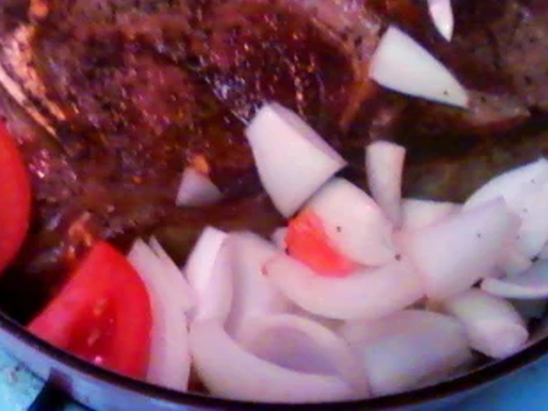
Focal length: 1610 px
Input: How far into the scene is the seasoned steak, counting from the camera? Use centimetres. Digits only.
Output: 53.4
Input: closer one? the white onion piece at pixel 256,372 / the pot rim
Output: pot rim
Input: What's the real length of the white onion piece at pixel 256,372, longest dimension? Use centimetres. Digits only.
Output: 5.1
